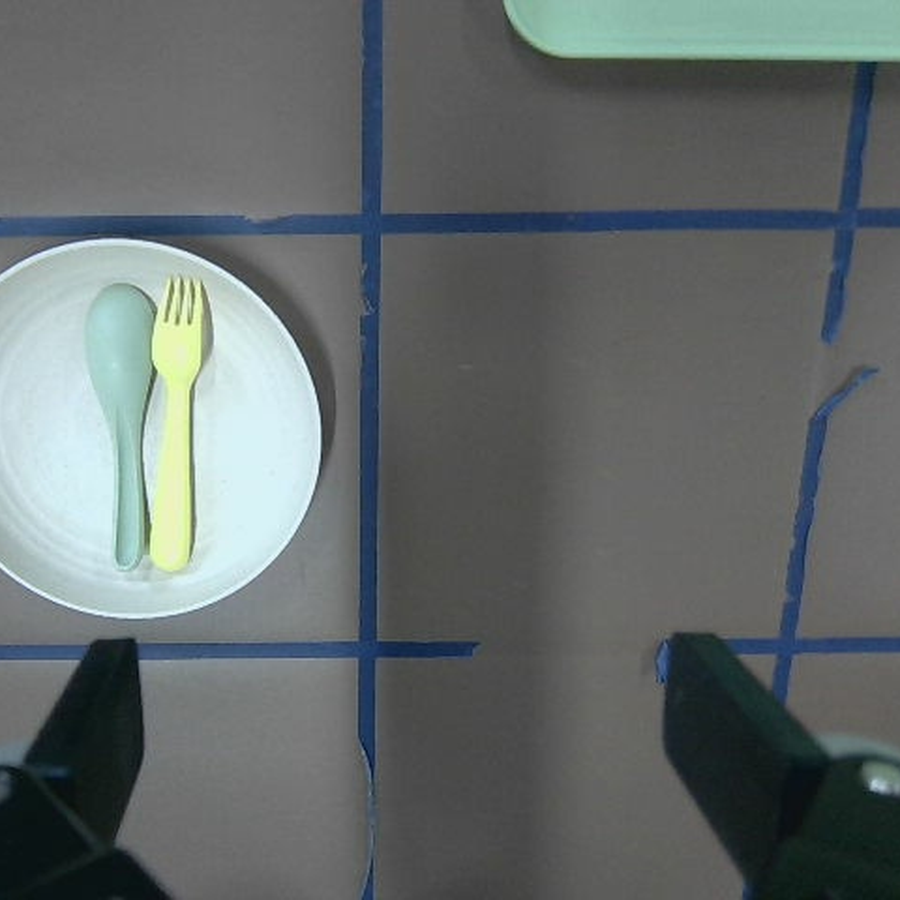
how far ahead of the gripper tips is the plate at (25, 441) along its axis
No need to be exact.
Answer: 0.31 meters
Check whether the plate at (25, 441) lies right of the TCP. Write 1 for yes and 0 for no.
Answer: 0
